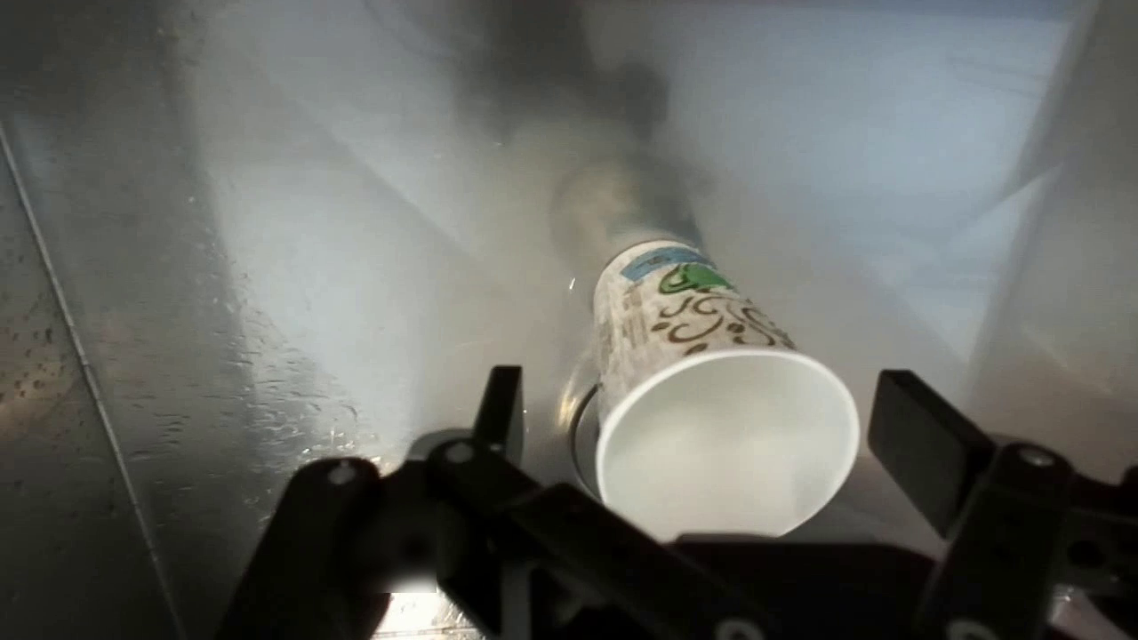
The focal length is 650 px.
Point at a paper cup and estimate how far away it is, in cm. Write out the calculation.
Pixel: (729, 414)
Edge pixels: (598, 391), (846, 388)
Span in pixels = √((846 - 598)² + (391 - 388)²) = 248 px
Physical span ≈ 7.9 cm
Depth = focal length · physical span / span in pixels = 650 · 7.9 / 248 = 20.7 cm
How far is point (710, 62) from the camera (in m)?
0.261
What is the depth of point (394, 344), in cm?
30.8
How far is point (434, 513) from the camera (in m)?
0.112
